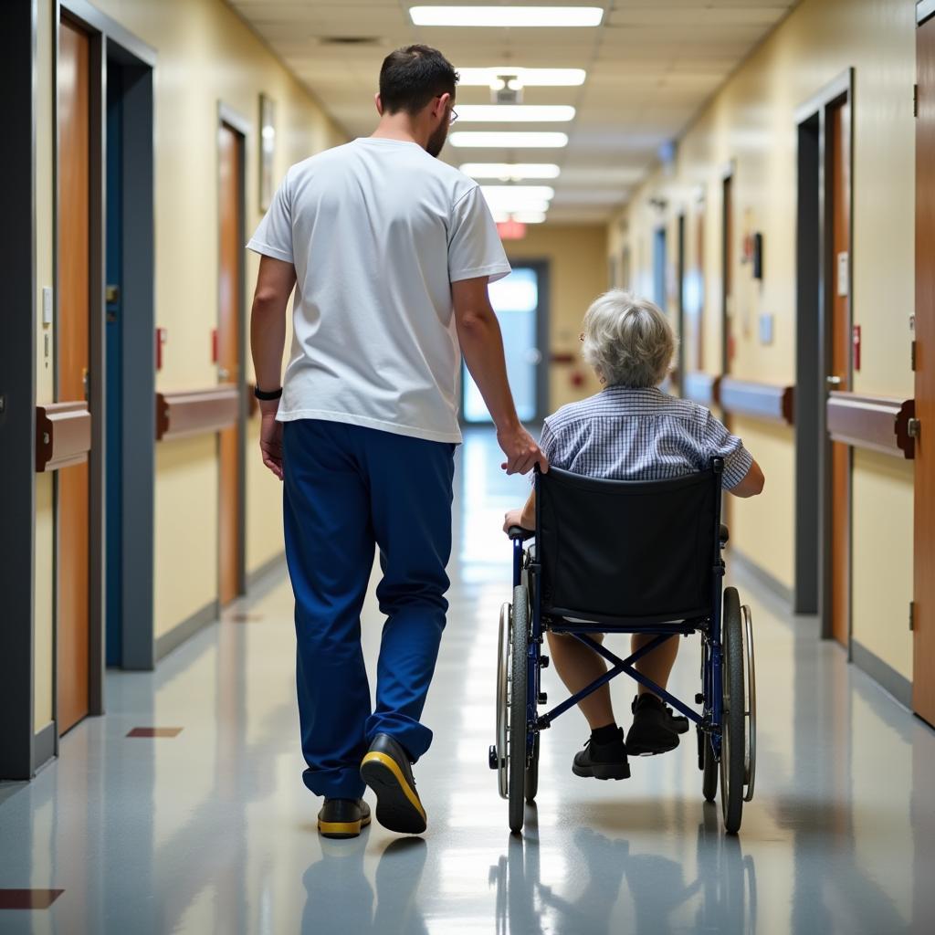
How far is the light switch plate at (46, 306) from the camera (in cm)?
752.9
